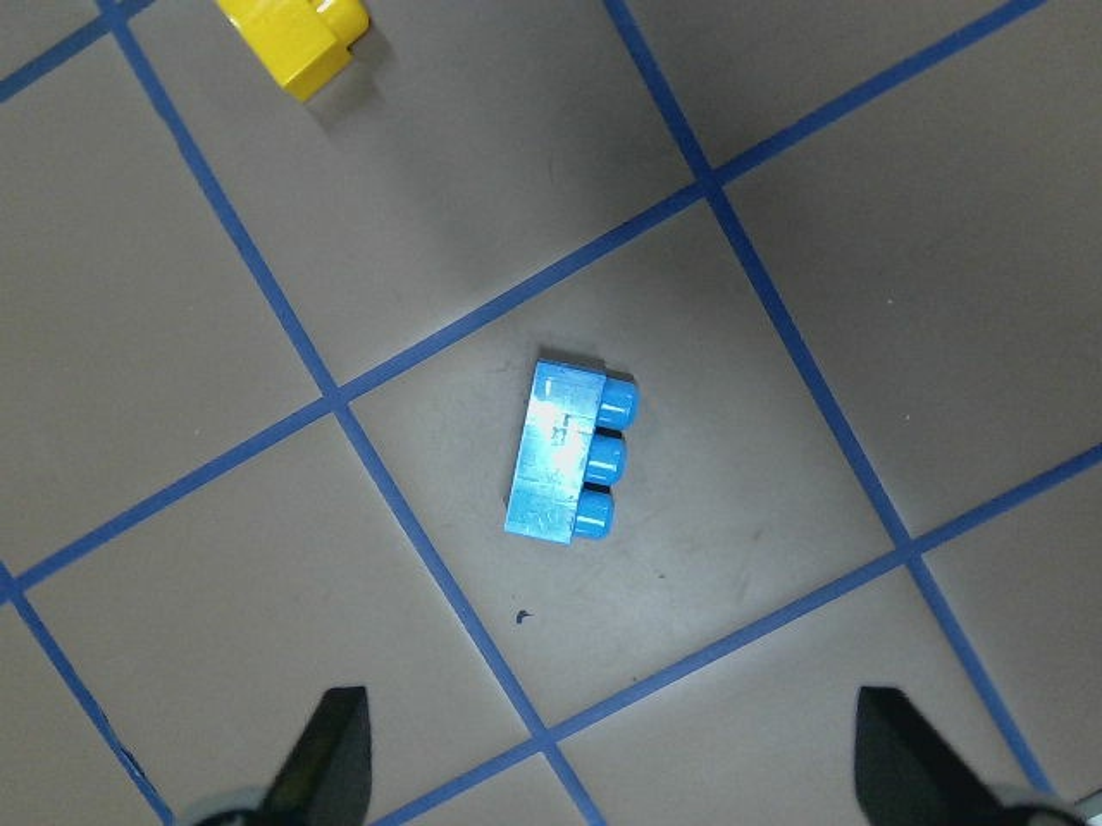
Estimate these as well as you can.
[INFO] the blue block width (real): 5.7cm
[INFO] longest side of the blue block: 9.4cm
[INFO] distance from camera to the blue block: 42.0cm
